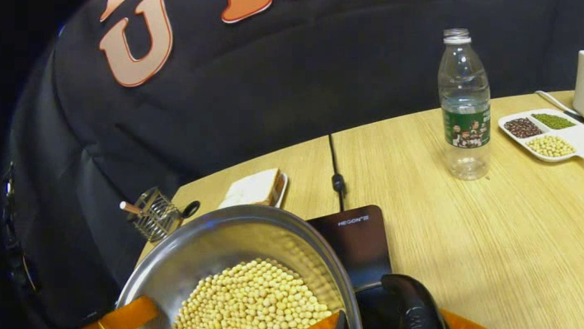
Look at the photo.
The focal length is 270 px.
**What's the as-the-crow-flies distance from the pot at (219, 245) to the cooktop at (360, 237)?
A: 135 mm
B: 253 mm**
A

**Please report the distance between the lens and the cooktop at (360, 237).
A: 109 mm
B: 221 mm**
B

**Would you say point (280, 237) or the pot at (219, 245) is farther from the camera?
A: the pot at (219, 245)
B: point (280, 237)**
A

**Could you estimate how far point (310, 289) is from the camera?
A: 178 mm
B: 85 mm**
A

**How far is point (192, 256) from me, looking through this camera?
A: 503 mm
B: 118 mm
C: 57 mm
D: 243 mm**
D

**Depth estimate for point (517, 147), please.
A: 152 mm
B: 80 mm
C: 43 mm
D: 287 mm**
D

